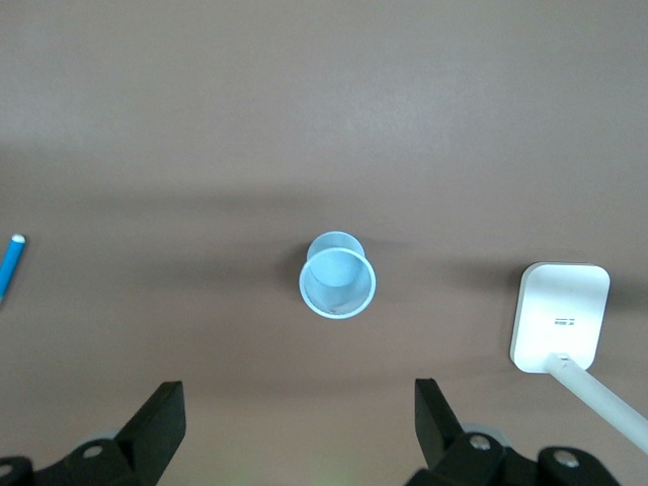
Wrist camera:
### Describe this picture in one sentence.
A light blue cup sits on a plain greyish-brown surface between a blue stick-like object at the left edge and a white object with a flat base and a long arm at the right, with two black gripper fingers at the bottom.

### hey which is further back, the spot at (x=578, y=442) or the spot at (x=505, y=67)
The spot at (x=578, y=442).

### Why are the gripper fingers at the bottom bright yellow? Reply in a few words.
They're black, not yellow.

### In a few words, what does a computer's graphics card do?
Renders images for display.

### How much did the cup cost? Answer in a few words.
Can't tell from the photo.

